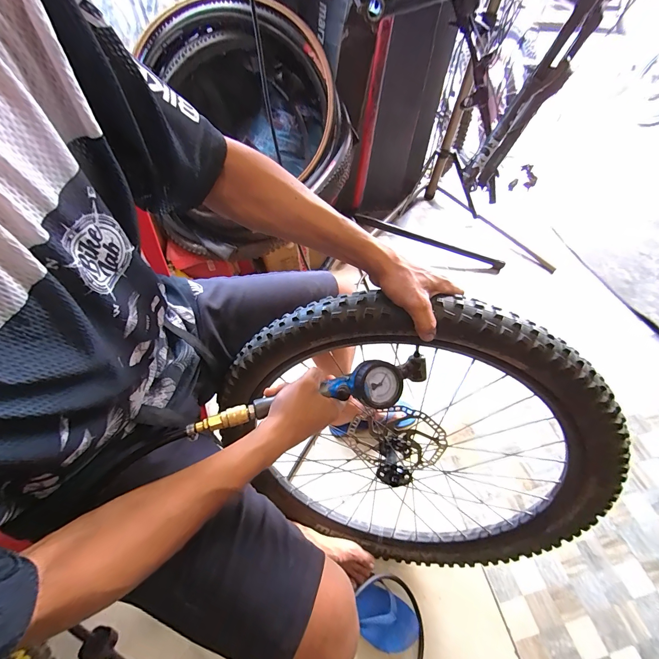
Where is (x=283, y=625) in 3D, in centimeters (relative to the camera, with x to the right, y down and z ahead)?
(-4.4, 27.9, 29.9)

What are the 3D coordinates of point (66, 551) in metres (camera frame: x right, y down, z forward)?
(-0.223, 0.188, 0.270)

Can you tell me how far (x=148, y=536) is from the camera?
0.946 ft

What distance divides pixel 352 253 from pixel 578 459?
0.48 m

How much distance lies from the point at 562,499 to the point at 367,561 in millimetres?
445

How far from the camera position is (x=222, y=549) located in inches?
13.03

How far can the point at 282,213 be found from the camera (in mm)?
377

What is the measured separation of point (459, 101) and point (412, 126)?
0.35m

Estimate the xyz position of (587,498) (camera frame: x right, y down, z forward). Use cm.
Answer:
(42.5, 27.9, 52.3)

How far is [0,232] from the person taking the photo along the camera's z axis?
180 mm

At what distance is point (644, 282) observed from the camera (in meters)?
1.39

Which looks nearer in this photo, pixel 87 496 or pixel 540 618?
pixel 87 496

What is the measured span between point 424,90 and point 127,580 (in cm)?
170.5

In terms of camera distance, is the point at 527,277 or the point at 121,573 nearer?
the point at 121,573

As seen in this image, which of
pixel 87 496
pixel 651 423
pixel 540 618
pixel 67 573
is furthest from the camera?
pixel 651 423

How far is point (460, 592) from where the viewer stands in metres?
0.76

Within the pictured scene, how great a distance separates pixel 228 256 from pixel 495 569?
1191 millimetres

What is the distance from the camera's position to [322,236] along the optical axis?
391 mm

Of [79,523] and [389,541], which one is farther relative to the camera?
[389,541]

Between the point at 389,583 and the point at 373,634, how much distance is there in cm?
9.6

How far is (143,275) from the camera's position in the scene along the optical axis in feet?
1.06

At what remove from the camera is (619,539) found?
2.716 feet

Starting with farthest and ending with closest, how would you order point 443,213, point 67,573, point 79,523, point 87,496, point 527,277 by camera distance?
point 443,213 → point 527,277 → point 87,496 → point 79,523 → point 67,573
